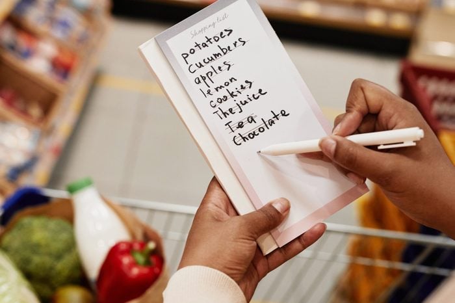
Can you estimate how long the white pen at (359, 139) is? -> 5.6 inches.
